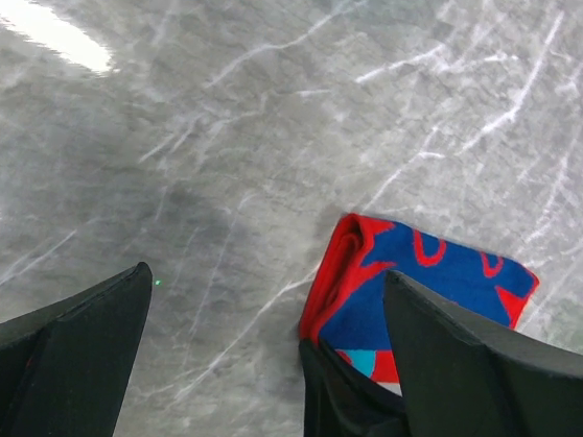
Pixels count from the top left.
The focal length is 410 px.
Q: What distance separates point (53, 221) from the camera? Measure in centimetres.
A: 20.5 centimetres
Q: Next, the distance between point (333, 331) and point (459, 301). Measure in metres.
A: 0.144 metres
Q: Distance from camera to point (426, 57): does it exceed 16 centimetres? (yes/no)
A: yes
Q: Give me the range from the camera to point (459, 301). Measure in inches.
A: 15.0 inches
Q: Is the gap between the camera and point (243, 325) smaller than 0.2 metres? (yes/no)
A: no
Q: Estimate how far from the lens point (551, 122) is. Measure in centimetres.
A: 39.6 centimetres
